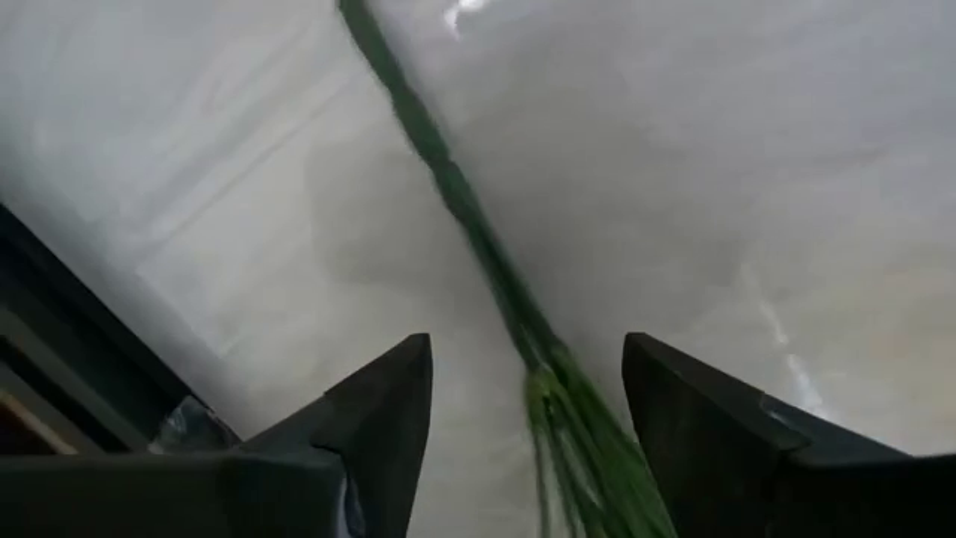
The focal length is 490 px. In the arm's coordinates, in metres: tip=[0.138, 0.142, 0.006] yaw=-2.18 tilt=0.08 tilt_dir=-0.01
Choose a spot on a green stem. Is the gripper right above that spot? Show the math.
Green stem: at (477, 238)
Spot straight below the gripper: (524, 325)
Offset right in the image ≈ -0.012 m
Offset up in the image ≈ 0.024 m
Image right, in the arm's axes = (cos(yaw), sin(yaw)) = (cos(-2.18), sin(-2.18)) = (-0.572, -0.820)
Image up, in the arm's axes = (-sin(yaw), cos(yaw)) = (0.820, -0.572)
Move = offset right × image right + offset up × image up = -0.012 × (-0.572, -0.820) + 0.024 × (0.820, -0.572) = (0.027, -0.004) m
Goal = tip + move = (0.138, 0.142) + (0.027, -0.004) = (0.165, 0.138) m
Distance to move = √(0.027² + (-0.004)²) = 0.027 m
Lined up (within 0.02 m)? 0.027 ≥ 0.02, so no
